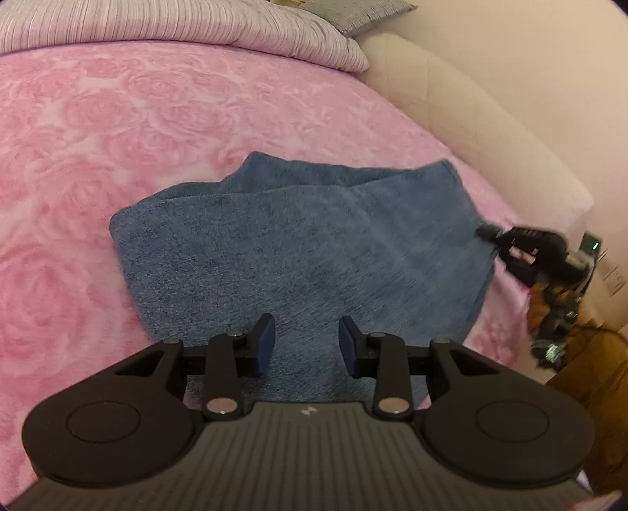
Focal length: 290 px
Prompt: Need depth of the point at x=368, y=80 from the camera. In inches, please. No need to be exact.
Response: 39 in, roughly.

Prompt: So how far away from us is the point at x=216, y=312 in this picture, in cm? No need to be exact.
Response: The depth is 16 cm.

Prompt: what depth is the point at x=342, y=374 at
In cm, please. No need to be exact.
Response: I'd say 17 cm.

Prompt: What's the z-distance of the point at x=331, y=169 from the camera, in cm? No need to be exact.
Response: Estimated at 31 cm.

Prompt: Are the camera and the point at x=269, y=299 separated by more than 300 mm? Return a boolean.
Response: false

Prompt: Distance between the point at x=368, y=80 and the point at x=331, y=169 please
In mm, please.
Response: Around 899 mm.

